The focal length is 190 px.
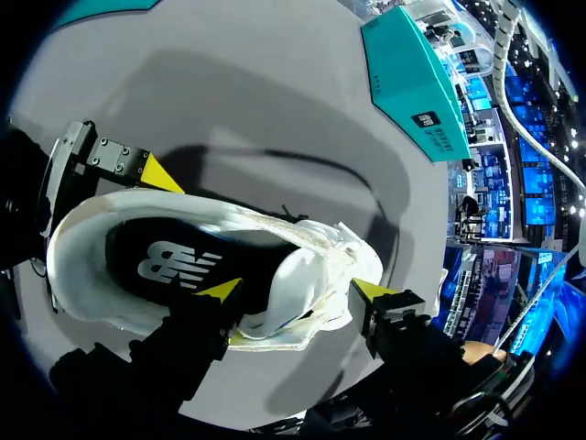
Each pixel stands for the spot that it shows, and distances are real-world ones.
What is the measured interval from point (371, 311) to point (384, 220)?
262 mm

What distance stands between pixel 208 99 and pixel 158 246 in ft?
0.47

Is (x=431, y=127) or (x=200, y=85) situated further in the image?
(x=431, y=127)

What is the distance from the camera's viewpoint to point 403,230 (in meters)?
0.36

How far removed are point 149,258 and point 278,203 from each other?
0.13 meters

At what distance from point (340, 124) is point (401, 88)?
0.481ft

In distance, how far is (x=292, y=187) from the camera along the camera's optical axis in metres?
0.21

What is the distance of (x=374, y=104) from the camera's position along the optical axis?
306 millimetres

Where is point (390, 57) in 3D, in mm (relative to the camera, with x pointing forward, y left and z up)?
(258, -183, 303)

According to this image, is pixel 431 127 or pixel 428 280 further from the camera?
pixel 428 280

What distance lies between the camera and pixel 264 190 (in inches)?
7.52

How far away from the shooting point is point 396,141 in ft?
1.14

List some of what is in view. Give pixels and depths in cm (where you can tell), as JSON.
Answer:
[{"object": "black insole", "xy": [169, 261], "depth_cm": 10.6}, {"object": "tongue", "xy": [311, 270]}]

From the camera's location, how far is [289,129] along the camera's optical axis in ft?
0.68

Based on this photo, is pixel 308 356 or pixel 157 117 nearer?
pixel 157 117

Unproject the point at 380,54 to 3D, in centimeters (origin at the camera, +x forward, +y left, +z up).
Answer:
(27.8, -17.3, 32.6)

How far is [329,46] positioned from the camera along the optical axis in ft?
0.81

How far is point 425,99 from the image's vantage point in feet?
0.80
